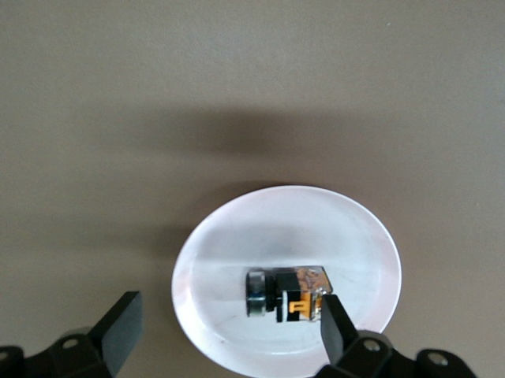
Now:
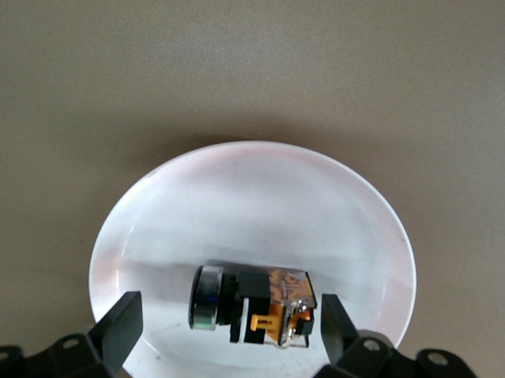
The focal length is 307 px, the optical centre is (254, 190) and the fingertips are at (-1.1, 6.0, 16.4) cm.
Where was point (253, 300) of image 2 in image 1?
[289, 292]
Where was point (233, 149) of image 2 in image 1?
[262, 191]
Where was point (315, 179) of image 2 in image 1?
[321, 202]
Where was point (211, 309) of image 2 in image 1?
[261, 302]
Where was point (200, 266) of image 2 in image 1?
[247, 272]
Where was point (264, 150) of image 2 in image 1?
[283, 189]
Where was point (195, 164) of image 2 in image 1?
[236, 204]
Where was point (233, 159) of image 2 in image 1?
[262, 196]
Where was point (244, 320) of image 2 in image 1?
[285, 306]
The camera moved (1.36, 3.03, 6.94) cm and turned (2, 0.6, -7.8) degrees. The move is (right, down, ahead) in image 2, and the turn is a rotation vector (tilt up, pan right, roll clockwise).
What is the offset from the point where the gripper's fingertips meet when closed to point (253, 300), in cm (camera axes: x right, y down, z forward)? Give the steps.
In image 1: (289, 292)
Lens distortion: small
Corrected for the turn = (289, 292) rotated by (-2, -0.6, 7.8) degrees = (271, 308)
Parallax in x = 271 − 253 = 18 px
Pixels from centre = 271 − 254 = 17 px
Depth = (focal length × move right − pixels from centre × move ahead) ÷ parallax = (307 × 1.36 − 17 × 6.94) ÷ 18 = (417.52 − 117.98) ÷ 18 = 299.54 ÷ 18 = 16.6 cm
Right of the camera = (x − centre x) × depth ÷ focal length = (253 − 254) × 16.6 ÷ 307 = -0.1 cm
Down from the camera = (y − centre y) × depth ÷ focal length = (300 − 190) × 16.6 ÷ 307 = 5.9 cm
Offset = (right, down, depth) − fingertips = (-0.1, 5.9, 16.6) − (-1.1, 6.0, 16.4) = (1.0, -0.1, 0.2) cm
Would closing now pinch that exact spot? yes
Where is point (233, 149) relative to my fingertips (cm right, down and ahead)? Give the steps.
In image 1: (262, 191)
Lens distortion: small
Corrected for the turn = (262, 191) rotated by (-2, -0.6, 7.8) degrees = (258, 203)
Parallax in y = 203 − 149 = 54 px
Pixels from centre = 203 − 190 = 13 px
Depth = (focal length × move down − pixels from centre × move ahead) ÷ parallax = (307 × 3.03 − 13 × 6.94) ÷ 54 = (930.21 − 90.22) ÷ 54 = 839.99 ÷ 54 = 15.6 cm
Right of the camera = (x − centre x) × depth ÷ focal length = (233 − 254) × 15.6 ÷ 307 = -1.1 cm
Down from the camera = (y − centre y) × depth ÷ focal length = (149 − 190) × 15.6 ÷ 307 = -2.1 cm
Offset = (right, down, depth) − fingertips = (-1.1, -2.1, 15.6) − (-1.1, 6.0, 16.4) = (0.0, -8.1, -0.8) cm
Would closing now pinch that exact spot? no
